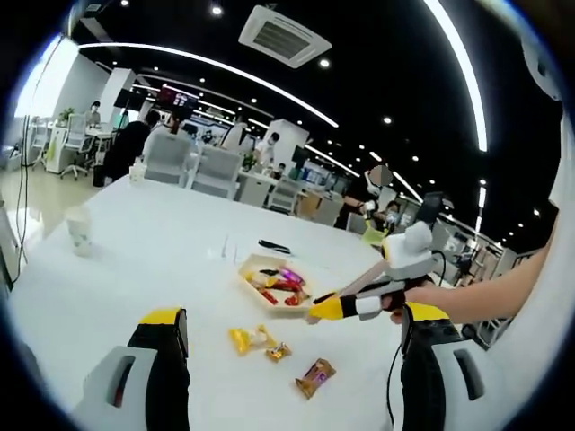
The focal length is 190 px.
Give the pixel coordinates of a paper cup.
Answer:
(78, 231)

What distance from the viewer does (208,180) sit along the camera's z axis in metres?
1.70

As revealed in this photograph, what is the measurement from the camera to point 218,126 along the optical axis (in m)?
5.16

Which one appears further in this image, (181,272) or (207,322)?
(181,272)

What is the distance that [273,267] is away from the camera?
51.3 cm

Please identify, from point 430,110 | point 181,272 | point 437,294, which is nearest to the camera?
point 437,294

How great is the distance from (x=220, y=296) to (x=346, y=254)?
0.72 m

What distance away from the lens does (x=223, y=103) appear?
4.84 meters

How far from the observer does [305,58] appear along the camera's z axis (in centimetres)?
173.7

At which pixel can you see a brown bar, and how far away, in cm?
(314, 377), 21.1 cm

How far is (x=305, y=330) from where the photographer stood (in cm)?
33.4

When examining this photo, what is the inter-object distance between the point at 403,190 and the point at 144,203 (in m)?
5.90

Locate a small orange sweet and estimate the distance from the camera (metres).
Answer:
[276,352], 0.250 metres

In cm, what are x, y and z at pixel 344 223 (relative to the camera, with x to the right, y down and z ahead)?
(49.0, 2.8, 170.8)

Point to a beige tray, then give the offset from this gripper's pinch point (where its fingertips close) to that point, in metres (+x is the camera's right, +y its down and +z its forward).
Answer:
(254,266), offset (-0.093, 0.070, 0.357)

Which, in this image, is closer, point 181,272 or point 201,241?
point 181,272

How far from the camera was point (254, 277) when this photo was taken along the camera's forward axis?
416mm

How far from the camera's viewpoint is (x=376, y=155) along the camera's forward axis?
4798mm

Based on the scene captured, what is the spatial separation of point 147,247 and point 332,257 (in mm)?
699

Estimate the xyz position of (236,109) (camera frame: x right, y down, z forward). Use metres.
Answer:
(-1.687, -3.412, 5.037)

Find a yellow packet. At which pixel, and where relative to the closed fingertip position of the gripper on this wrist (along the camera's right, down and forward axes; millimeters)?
(247, 338), offset (-65, 134, 125)

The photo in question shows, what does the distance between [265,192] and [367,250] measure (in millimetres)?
2036
